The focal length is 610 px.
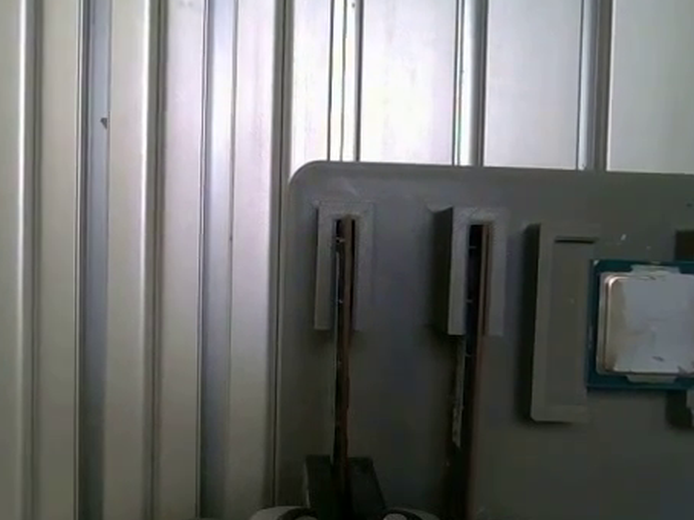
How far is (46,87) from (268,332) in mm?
104

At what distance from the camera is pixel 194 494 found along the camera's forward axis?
0.611ft

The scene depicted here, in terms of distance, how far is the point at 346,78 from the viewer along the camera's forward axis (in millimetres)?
192

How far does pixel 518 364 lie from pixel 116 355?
0.126 m

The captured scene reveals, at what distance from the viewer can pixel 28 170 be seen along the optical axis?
0.184 metres

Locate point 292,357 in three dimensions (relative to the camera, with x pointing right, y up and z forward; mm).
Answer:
(-17, -30, 186)

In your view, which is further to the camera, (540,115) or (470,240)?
(540,115)

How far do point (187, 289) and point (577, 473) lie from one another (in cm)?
13.4

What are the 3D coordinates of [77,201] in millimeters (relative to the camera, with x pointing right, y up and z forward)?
(-85, 19, 185)

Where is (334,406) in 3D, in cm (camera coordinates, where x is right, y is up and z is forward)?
(-0.4, -4.5, 18.4)

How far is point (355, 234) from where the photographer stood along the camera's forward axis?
6.56 inches

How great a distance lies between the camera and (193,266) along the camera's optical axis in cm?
18.7

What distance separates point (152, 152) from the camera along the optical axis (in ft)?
0.613

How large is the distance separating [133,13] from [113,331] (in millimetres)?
100

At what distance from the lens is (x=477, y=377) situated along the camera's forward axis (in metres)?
0.168

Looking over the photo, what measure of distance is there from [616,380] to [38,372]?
0.580 feet

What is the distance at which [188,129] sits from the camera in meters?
0.188

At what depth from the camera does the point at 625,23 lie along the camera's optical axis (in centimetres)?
19.9

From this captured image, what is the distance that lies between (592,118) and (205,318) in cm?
13.6

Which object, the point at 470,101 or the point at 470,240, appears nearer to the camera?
the point at 470,240
